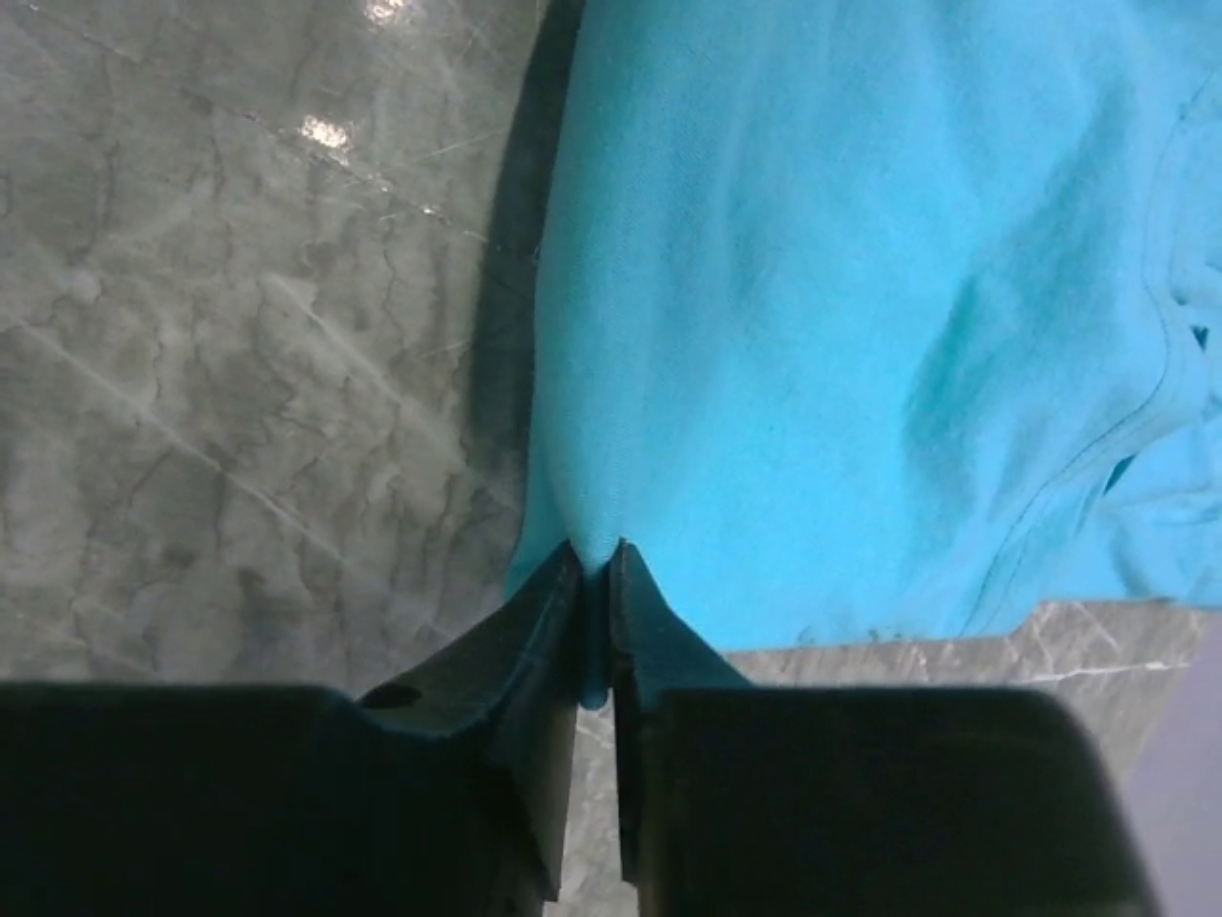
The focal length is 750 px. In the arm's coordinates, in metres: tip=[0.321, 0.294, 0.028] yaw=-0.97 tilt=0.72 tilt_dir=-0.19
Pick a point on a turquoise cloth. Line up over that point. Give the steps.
Turquoise cloth: pixel (881, 268)
Spot straight below the gripper: (574, 527)
Error right in the picture ~ 0.081 m
Error up in the picture ~ 0.048 m
Picture right, in the arm's axes = (cos(yaw), sin(yaw)) = (cos(-0.97), sin(-0.97)) = (0.565, -0.825)
Picture up, in the arm's axes = (-sin(yaw), cos(yaw)) = (0.825, 0.565)
Move = error right * picture right + error up * picture up = 0.081 * (0.565, -0.825) + 0.048 * (0.825, 0.565) = (0.085, -0.040) m
Goal = tip + move = (0.321, 0.294) + (0.085, -0.040) = (0.406, 0.254) m
Length of the move = sqrt(0.085**2 + (-0.040)**2) = 0.094 m
Lined up already (within 0.02 m)? 0.094 >= 0.02, so no
